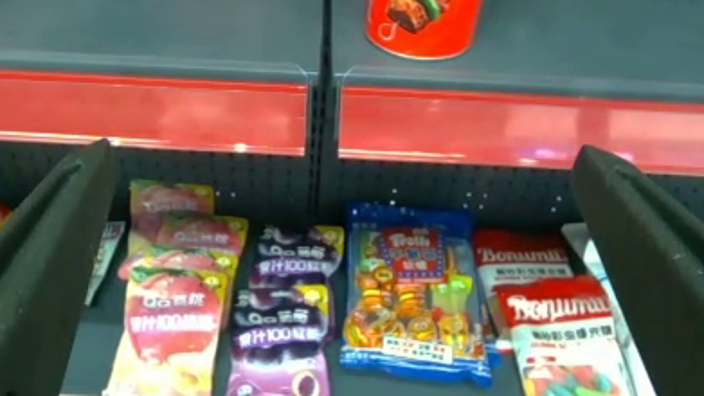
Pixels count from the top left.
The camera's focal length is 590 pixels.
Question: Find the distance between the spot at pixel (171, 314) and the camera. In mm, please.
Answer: Its depth is about 639 mm.

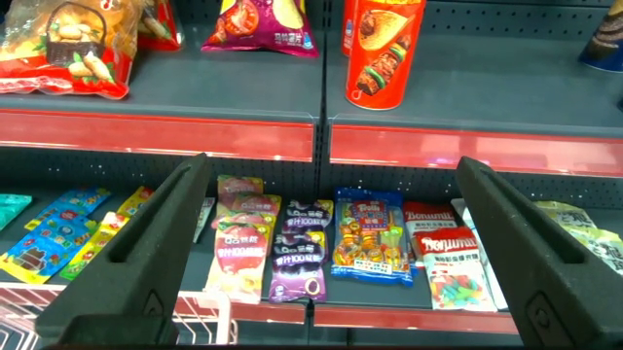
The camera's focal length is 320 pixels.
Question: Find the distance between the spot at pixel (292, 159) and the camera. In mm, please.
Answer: Its depth is about 332 mm.

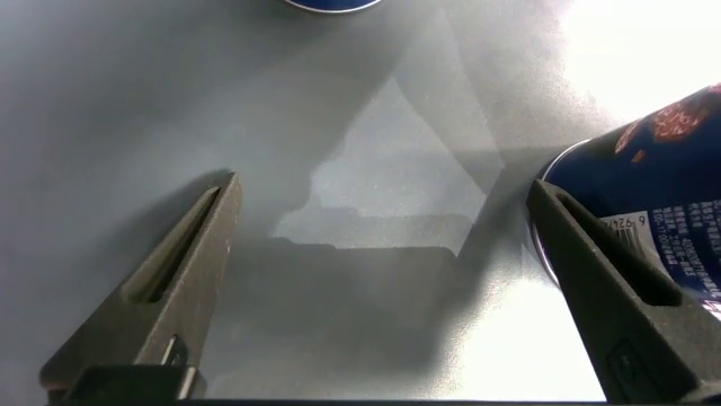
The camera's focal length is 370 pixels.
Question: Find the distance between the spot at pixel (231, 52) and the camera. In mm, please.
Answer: Its depth is about 130 mm.

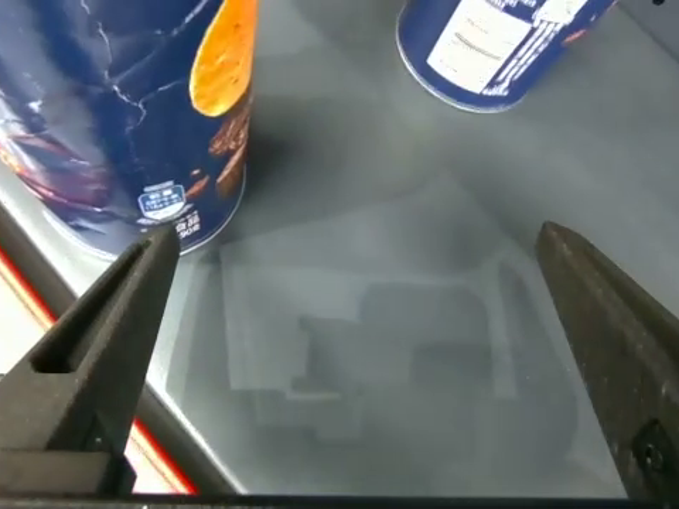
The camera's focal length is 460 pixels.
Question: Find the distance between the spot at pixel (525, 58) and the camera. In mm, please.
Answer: Its depth is about 170 mm.

